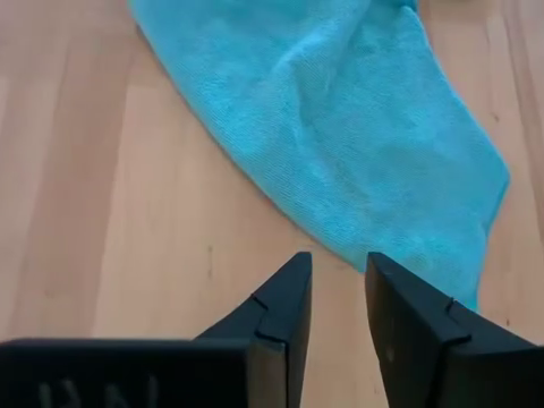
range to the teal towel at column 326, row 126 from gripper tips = 23.1 centimetres
